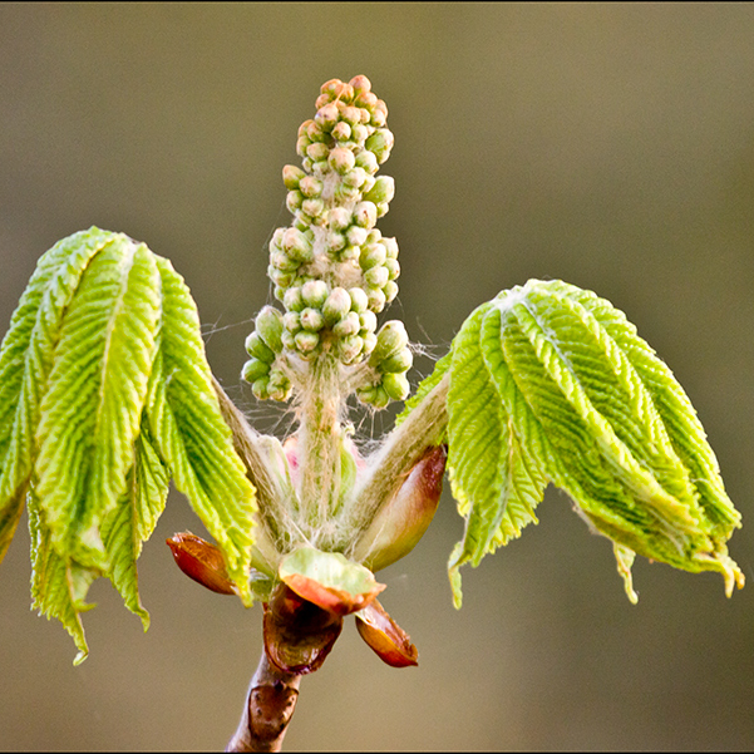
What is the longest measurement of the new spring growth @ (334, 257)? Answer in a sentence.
The longest visible dimension of the new spring growth @ (334, 257) is 0.038m.
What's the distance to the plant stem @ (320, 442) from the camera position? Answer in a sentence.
The depth at the plant stem @ (320, 442) is 0.170m.
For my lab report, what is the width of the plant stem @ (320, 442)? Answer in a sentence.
The plant stem @ (320, 442) is roughly 0.005m across.
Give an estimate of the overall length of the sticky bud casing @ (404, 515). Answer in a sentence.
Measured end to end, the sticky bud casing @ (404, 515) is approximately 0.019m.
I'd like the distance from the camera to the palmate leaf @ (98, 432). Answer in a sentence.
The palmate leaf @ (98, 432) appears at a camera distance of 0.144m.
